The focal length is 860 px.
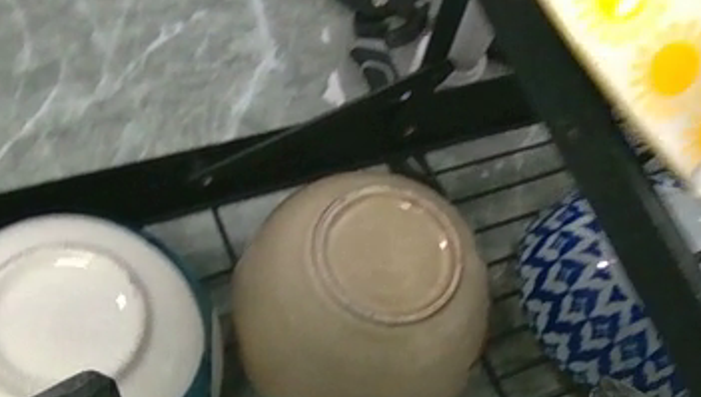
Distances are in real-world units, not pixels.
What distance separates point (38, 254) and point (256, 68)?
0.651 feet

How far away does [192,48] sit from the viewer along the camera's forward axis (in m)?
0.47

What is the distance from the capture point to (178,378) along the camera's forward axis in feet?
0.99

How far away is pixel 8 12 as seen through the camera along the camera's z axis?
45.8 cm

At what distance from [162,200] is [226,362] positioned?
0.08 meters

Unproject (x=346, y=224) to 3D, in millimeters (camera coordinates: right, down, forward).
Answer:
(-1, 11, 337)

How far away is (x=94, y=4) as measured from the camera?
1.545 feet

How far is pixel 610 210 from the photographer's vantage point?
171 millimetres

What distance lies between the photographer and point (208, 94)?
0.46 meters

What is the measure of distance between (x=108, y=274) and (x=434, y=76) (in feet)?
0.50

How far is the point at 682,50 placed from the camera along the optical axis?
0.15m

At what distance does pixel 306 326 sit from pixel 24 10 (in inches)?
9.70

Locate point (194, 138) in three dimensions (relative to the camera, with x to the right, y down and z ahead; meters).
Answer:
(-0.078, -0.029, 0.442)

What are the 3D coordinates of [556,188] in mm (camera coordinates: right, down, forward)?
(113, -5, 469)

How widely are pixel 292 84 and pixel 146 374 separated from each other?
0.710ft

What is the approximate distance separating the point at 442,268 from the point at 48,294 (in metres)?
0.14

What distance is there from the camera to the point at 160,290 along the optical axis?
309 millimetres

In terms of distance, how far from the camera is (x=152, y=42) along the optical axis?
465 mm

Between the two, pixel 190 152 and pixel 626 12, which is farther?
pixel 190 152
